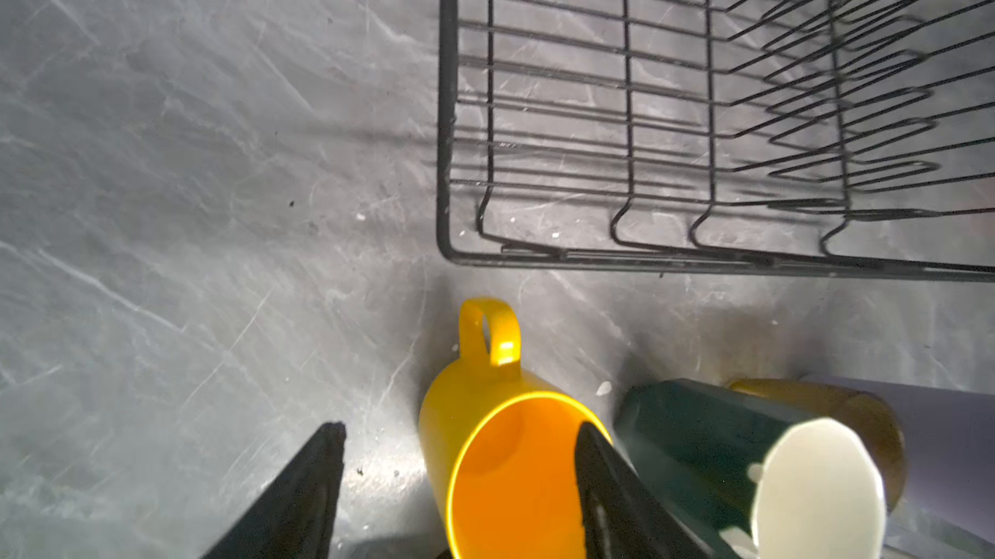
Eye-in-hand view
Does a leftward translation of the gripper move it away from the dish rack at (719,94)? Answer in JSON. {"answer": true}
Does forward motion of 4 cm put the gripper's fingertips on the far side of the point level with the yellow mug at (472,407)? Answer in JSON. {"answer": false}
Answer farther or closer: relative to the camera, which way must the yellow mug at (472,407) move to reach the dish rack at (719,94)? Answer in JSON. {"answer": "farther"}
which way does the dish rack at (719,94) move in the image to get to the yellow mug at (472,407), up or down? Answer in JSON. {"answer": "down"}
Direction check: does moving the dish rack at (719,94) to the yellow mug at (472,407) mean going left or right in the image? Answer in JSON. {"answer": "left"}
